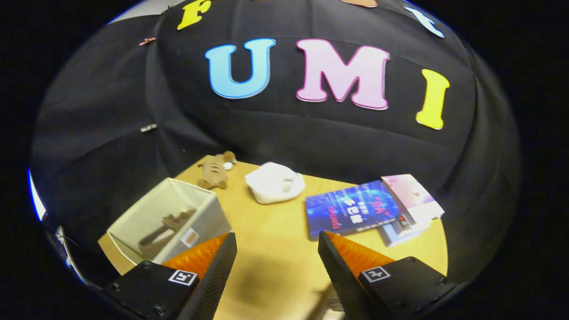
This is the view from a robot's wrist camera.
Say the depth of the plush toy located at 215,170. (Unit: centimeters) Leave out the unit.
64.2

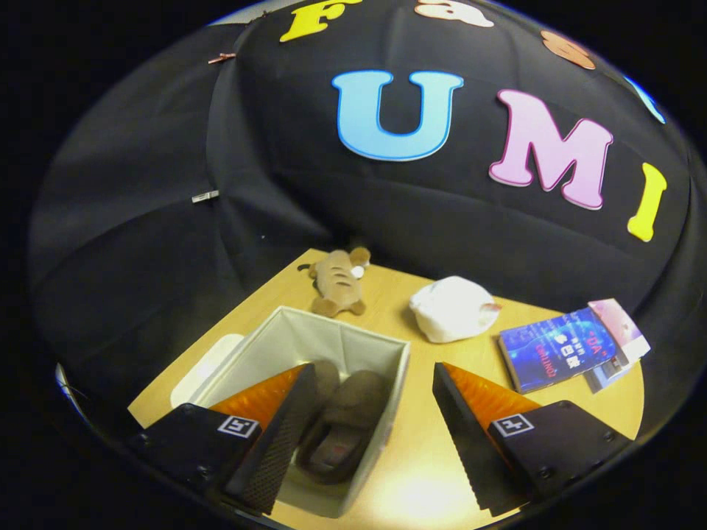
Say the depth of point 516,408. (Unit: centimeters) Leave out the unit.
7.0

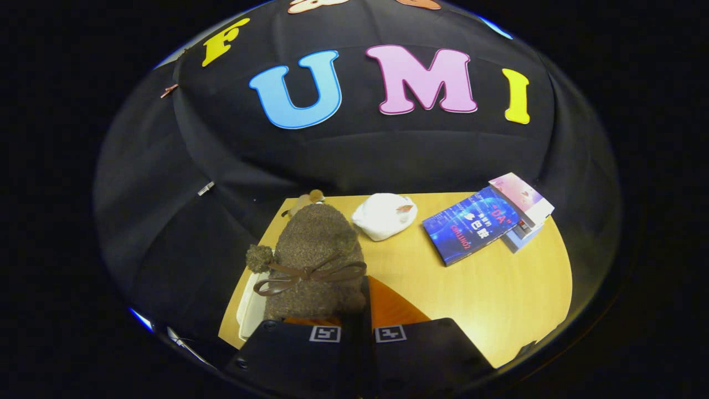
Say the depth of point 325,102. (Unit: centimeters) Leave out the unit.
51.0

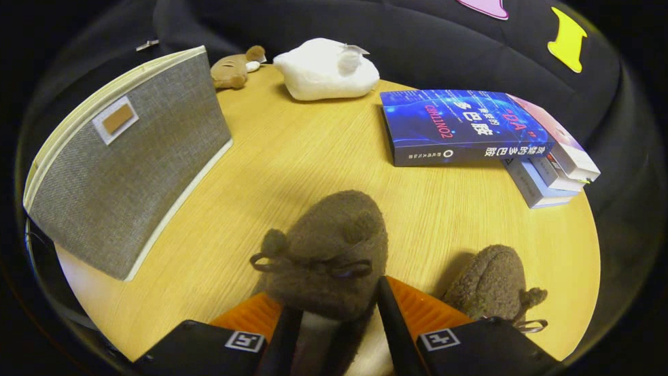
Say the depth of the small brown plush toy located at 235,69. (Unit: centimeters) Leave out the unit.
42.0

